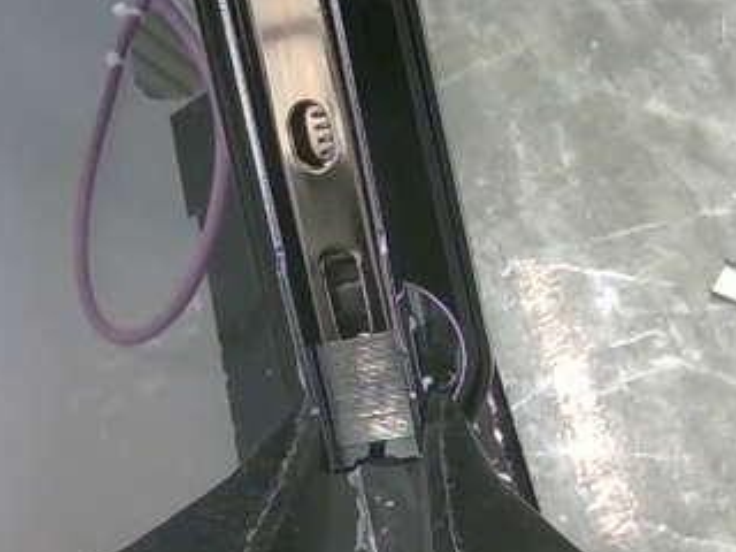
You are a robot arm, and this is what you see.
Which sits closer to the camera, the point at (320, 74) or the point at (709, 132), in this frame? Reply in plain English.
The point at (320, 74), it seems.
distance from camera to the stapler at (311, 129)? Reply in plain English.
It's 0.128m away.
Hey, which is nearer the camera, the point at (355, 295) or the point at (233, 504)? Reply in plain English.
The point at (233, 504) is closer.
whats closer to the camera the point at (212, 442) or the point at (304, 86)
Reply in plain English.
The point at (304, 86).
For this image, determine the depth of the point at (44, 449). Reply in plain English.
Its depth is about 0.453m.
